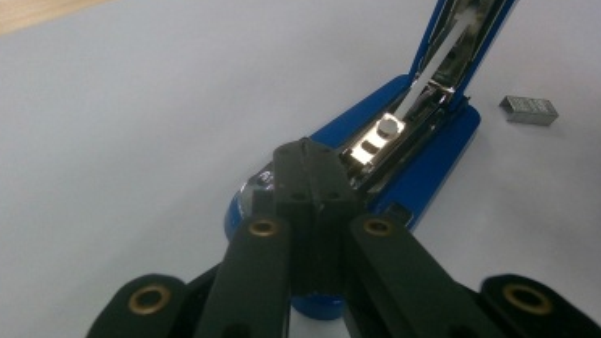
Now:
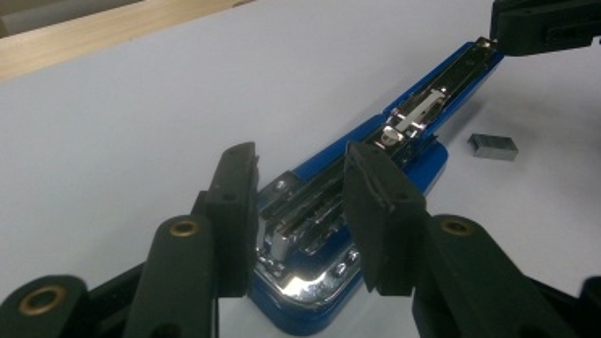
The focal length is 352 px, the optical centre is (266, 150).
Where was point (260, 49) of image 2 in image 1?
[268, 5]
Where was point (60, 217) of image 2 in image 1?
[50, 190]
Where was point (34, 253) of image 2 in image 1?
[22, 230]
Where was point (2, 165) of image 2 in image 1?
out of view
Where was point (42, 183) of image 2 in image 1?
[30, 153]
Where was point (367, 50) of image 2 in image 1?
[385, 6]
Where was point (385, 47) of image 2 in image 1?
[404, 3]
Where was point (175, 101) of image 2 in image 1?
[175, 61]
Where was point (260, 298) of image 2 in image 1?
hidden
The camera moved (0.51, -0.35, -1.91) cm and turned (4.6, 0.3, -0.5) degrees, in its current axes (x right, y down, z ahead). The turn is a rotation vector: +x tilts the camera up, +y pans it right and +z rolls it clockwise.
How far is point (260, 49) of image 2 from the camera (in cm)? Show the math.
In image 1: (268, 5)
Lens distortion: small
Without the rotation = (268, 5) rotated by (-4.6, -0.3, 0.5) degrees = (267, 37)
Parallax in y = 37 - 49 = -12 px
Pixels from centre = 37 - 150 = -113 px
Depth = (focal length * move down - pixels from centre * move ahead) / parallax = (352 * (-0.35) - (-113) * (-1.91)) / (-12) = (-123.2 - 215.83) / (-12) = -339.03 / (-12) = 28.3 cm
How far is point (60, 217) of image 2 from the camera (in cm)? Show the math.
In image 1: (50, 190)
Lens distortion: small
Without the rotation = (50, 190) rotated by (-4.6, -0.3, 0.5) degrees = (44, 217)
Parallax in x = 44 - 60 = -16 px
Pixels from centre = 44 - 266 = -222 px
Depth = (focal length * move right - pixels from centre * move ahead) / parallax = (352 * 0.51 - (-222) * (-1.91)) / (-16) = (179.52 - 424.02) / (-16) = -244.5 / (-16) = 15.3 cm
